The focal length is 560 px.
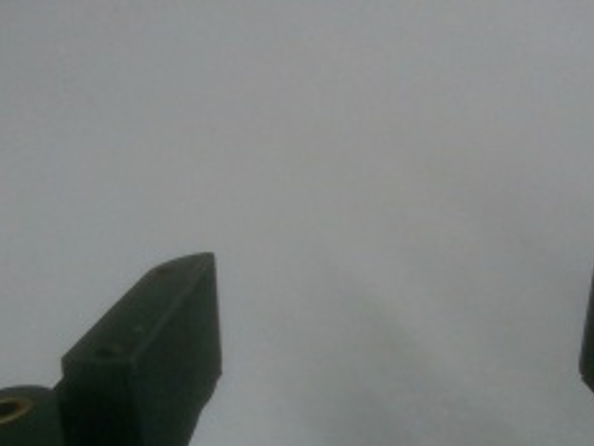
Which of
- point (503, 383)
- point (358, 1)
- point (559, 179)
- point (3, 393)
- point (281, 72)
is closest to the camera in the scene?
point (3, 393)

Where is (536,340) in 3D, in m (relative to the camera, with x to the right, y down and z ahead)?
(0.079, 0.038, 0.174)

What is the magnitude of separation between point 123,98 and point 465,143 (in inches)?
5.80

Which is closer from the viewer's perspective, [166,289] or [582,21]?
[166,289]

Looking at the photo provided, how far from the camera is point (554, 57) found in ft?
0.800

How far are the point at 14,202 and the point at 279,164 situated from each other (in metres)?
0.103

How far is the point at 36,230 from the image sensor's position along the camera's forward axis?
21.6cm

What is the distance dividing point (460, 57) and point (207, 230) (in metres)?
0.138

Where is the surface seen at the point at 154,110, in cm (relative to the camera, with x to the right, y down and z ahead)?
(-6.0, -4.7, 24.5)

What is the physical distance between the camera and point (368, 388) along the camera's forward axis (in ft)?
0.560

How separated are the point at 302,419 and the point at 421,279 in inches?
2.46

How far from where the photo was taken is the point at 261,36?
0.266m

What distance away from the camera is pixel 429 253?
195mm

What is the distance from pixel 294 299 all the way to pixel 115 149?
102 millimetres

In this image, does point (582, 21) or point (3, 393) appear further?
point (582, 21)

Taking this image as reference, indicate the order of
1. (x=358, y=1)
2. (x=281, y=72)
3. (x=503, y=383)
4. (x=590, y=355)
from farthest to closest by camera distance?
1. (x=358, y=1)
2. (x=281, y=72)
3. (x=503, y=383)
4. (x=590, y=355)

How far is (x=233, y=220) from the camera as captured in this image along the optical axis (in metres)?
0.211

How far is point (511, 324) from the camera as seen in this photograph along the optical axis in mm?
177

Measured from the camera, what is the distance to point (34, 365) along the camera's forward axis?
18.6cm

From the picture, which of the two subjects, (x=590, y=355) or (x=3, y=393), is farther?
(x=590, y=355)

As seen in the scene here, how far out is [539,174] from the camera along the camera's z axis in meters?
0.209

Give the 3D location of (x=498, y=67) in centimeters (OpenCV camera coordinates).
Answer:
(9.0, -7.0, 24.3)

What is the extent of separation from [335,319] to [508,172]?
9.2 cm
